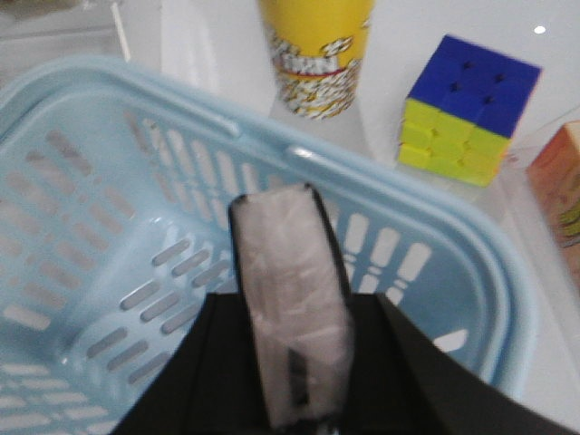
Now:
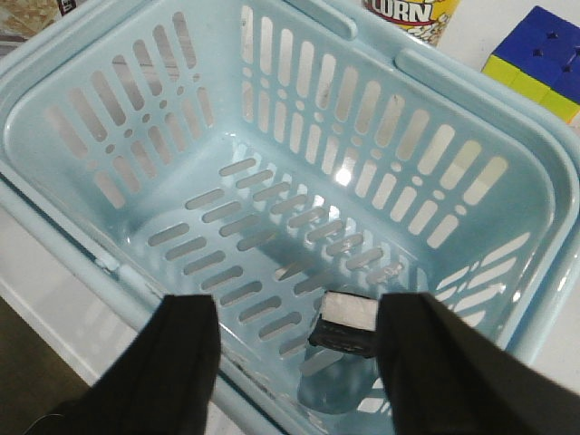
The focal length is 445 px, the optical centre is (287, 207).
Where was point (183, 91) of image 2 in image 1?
[85, 198]
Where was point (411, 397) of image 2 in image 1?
on the gripper
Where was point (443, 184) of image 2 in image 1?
[375, 262]
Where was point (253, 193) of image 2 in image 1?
[191, 279]
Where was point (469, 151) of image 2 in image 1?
[389, 237]
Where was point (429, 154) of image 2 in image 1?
[350, 237]
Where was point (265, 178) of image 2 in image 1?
[201, 260]
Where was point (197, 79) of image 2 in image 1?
[98, 182]
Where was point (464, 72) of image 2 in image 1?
[359, 165]
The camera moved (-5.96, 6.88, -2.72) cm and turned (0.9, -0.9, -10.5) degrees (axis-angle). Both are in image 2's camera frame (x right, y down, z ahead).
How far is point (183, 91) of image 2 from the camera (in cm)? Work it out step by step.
Match in image 1: (85, 198)
Lens distortion: small
Without the rotation = (85, 198) rotated by (-0.9, 0.9, 10.5) degrees = (98, 169)
Shift in x = 98 - 183 = -85 px
Pixels from centre = 98 - 287 = -189 px
Depth = (focal length * move right - pixels from centre * move ahead) / shift = (445 * (-5.96) - (-189) * (-2.72)) / (-85) = (-2652.2 - 514.08) / (-85) = -3166.28 / (-85) = 37.3 cm
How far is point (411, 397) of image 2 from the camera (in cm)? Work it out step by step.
Match in image 1: it moves with the camera, so can't triangulate
Depth by eye ~ 8.2 cm
